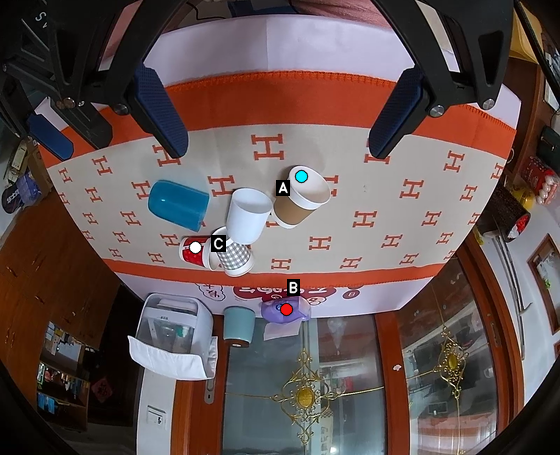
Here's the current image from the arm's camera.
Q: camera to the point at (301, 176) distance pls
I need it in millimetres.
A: 333 mm
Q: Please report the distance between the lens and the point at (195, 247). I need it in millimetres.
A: 414 mm
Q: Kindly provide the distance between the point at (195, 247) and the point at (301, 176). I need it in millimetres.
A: 256 mm
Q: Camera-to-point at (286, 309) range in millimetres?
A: 614 mm
